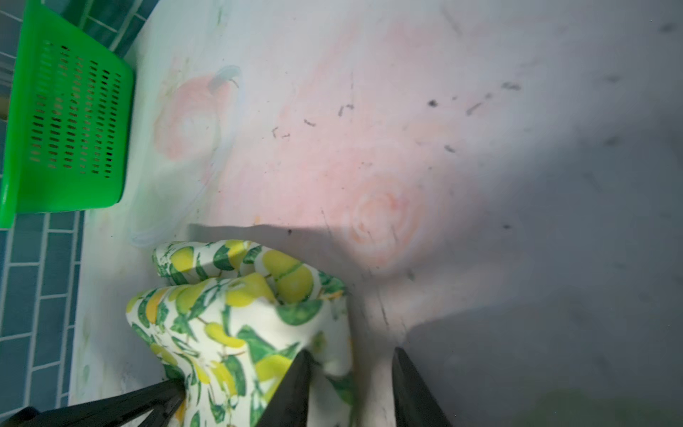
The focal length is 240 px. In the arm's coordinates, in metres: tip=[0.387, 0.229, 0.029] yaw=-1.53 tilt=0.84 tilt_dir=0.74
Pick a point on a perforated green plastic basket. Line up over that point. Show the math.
Perforated green plastic basket: pixel (72, 86)
Going straight down, the gripper lands at: (345, 356)
Offset right in the picture ≈ -0.367 m
Offset up in the picture ≈ 0.225 m
Picture right, in the arm's axes = (cos(yaw), sin(yaw)) = (cos(-1.53), sin(-1.53)) = (0.041, -0.999)
Picture up, in the arm's axes = (-sin(yaw), cos(yaw)) = (0.999, 0.041)
Move = offset right × picture right + offset up × picture up = -0.367 × (0.041, -0.999) + 0.225 × (0.999, 0.041) = (0.210, 0.376) m
New position = tip + move = (0.387, 0.229) + (0.210, 0.376) = (0.597, 0.605) m
Distance to move = √(0.210² + 0.376²) = 0.431 m
Lined up to begin with (within 0.02 m)? 0.431 ≥ 0.02, so no
